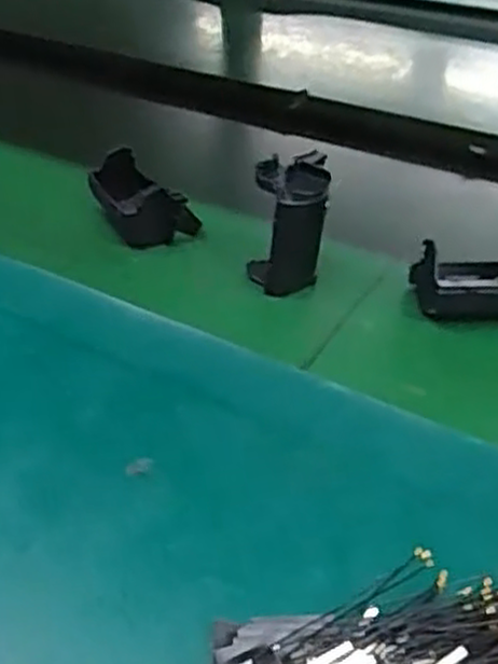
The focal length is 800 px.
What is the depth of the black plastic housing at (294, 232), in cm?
44.9
